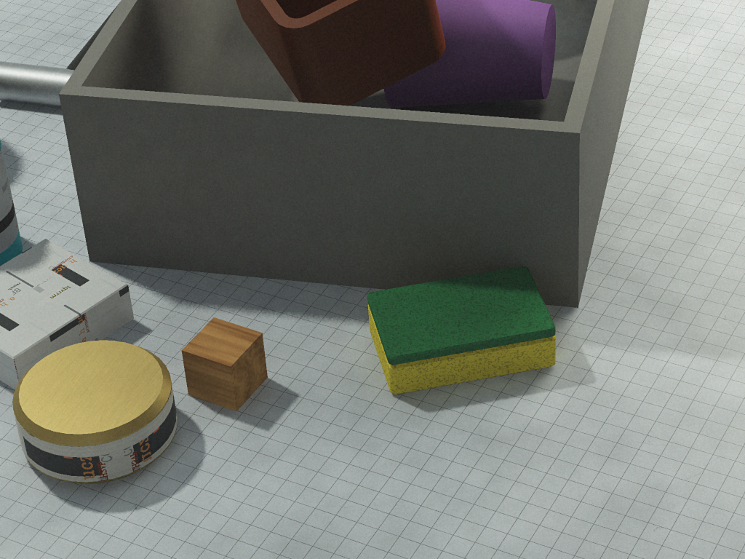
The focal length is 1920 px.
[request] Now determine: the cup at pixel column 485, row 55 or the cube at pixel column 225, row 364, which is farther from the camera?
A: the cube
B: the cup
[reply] B
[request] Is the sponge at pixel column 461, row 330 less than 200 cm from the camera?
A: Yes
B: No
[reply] A
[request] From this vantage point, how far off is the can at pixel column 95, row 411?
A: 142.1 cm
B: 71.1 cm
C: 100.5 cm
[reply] C
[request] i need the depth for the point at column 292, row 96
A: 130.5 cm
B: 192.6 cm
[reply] A
